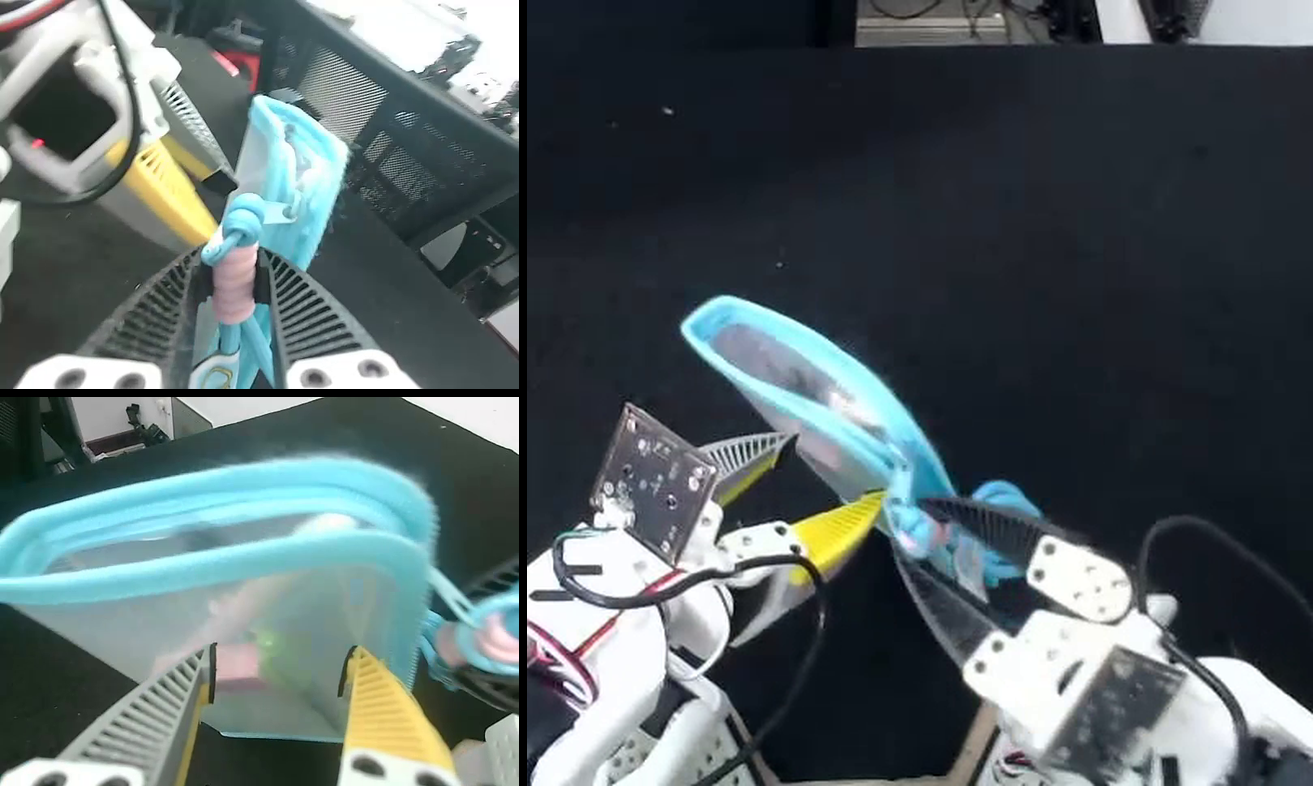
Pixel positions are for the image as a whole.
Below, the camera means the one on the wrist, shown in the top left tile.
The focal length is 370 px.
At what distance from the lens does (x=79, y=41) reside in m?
0.112

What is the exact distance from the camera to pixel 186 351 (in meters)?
0.090

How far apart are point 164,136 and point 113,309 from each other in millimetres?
180

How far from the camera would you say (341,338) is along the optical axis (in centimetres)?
8.7

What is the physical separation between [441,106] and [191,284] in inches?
18.61

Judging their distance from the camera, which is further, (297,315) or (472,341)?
(472,341)

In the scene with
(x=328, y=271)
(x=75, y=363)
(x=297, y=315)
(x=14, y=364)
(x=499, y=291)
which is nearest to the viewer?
(x=75, y=363)

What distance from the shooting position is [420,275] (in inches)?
19.38

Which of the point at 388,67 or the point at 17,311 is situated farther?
the point at 388,67

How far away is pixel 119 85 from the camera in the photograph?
4.56 inches

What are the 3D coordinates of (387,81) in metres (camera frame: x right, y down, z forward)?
(0.184, -0.151, 0.513)

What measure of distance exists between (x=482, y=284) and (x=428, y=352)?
4.449 ft

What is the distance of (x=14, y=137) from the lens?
4.72 inches

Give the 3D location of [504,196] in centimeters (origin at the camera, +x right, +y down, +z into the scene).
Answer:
(32.9, 1.0, 48.8)

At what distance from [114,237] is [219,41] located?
1.370 m

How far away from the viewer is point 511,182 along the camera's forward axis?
1.543 ft

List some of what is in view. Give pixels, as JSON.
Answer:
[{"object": "black mesh rack", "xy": [389, 137]}]

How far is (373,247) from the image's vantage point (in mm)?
492
